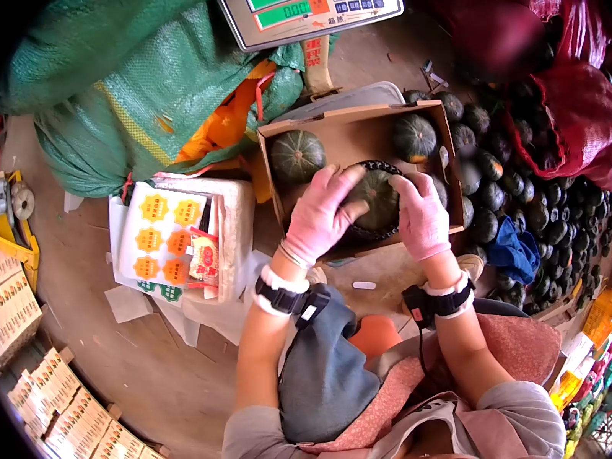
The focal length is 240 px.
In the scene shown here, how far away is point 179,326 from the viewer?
0.624 metres

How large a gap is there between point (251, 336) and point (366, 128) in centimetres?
41.7

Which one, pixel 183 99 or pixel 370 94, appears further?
pixel 370 94

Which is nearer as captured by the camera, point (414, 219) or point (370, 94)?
point (414, 219)

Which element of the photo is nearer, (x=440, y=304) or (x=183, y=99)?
(x=183, y=99)

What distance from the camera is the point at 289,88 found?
0.384m

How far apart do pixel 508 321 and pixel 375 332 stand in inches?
14.58

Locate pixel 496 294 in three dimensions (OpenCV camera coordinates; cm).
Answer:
(65.3, 22.4, 58.7)

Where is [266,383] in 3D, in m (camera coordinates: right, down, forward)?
(-0.055, 0.199, 0.253)

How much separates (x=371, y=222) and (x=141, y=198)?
0.378m

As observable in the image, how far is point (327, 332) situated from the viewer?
0.303 metres

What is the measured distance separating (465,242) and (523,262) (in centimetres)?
20.8

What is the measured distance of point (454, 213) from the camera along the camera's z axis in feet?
1.256

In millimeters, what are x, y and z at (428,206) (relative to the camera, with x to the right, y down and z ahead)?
(162, -31, 281)

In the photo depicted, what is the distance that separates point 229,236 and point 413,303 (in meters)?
0.334

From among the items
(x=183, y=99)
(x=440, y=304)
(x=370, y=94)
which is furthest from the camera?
(x=370, y=94)

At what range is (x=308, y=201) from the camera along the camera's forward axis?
1.071 feet

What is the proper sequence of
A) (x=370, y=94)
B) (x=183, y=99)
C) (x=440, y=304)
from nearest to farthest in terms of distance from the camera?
1. (x=183, y=99)
2. (x=440, y=304)
3. (x=370, y=94)

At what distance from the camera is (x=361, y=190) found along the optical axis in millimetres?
334

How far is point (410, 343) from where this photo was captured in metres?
0.369

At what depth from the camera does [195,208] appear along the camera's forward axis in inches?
16.10

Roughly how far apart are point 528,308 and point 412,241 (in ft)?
2.727

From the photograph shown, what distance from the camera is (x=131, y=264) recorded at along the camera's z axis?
36.3 centimetres
